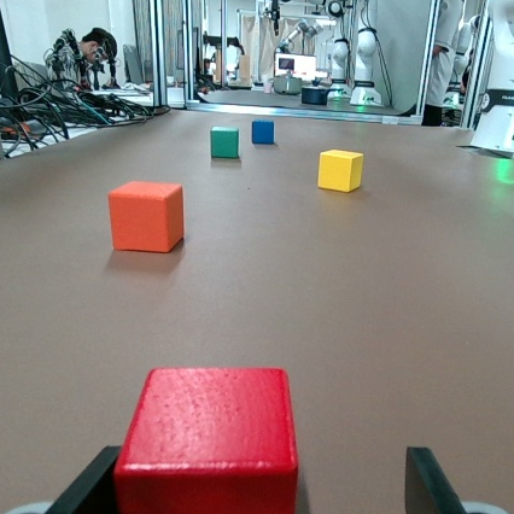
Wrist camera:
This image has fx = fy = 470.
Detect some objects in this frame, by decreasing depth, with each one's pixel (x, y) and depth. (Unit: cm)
- blue cube: [262, 129]; 106.2 cm
- green cube: [225, 140]; 84.8 cm
- yellow cube: [340, 170]; 65.1 cm
- orange cube: [145, 216]; 38.5 cm

